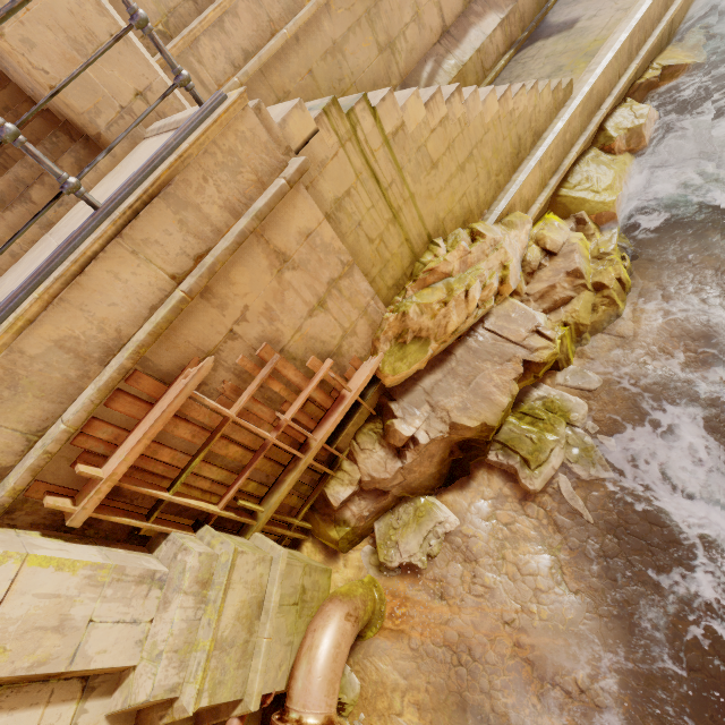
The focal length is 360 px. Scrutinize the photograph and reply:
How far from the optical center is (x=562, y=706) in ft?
12.3

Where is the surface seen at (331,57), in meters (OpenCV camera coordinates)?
(-0.51, -5.05, 5.99)

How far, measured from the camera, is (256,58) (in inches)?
203

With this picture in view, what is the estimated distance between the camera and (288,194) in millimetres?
3457

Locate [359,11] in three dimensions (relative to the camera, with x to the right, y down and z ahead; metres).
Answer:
(-0.05, -5.86, 6.05)

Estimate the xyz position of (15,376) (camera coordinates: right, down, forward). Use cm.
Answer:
(-245, 10, 256)

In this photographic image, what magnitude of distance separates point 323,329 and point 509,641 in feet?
13.6

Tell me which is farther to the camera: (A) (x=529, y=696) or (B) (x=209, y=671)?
(A) (x=529, y=696)

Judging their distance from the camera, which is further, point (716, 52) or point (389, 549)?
point (716, 52)

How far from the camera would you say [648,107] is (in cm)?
704

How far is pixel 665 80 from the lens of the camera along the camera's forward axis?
754 cm

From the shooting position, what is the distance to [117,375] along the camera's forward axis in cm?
288

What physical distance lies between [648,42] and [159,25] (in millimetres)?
8911

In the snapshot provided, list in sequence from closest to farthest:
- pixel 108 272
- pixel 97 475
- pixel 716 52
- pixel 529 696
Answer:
pixel 108 272 → pixel 97 475 → pixel 529 696 → pixel 716 52

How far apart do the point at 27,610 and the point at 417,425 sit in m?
3.95

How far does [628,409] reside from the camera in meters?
4.90

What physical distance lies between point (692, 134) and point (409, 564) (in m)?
10.3

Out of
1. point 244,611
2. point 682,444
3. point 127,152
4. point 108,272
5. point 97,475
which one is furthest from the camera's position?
point 682,444

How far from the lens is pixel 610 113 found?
282 inches

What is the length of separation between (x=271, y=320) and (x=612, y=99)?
7.87 meters

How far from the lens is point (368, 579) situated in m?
4.79

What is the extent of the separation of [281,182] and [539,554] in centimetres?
506
